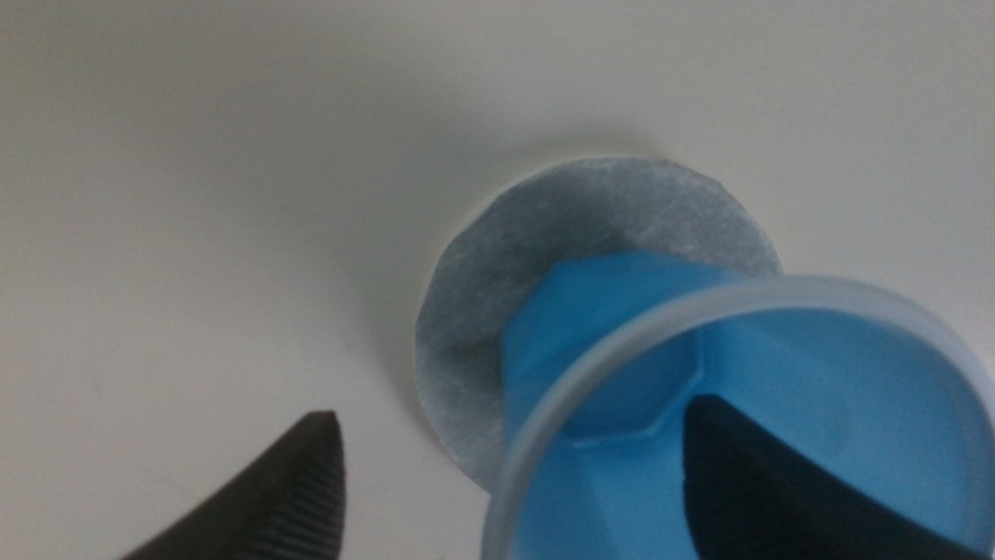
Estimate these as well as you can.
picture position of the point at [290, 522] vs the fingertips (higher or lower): Lower.
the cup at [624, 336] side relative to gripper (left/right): Right.
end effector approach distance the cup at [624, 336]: 0.043 metres.
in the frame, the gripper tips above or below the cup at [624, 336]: Below.
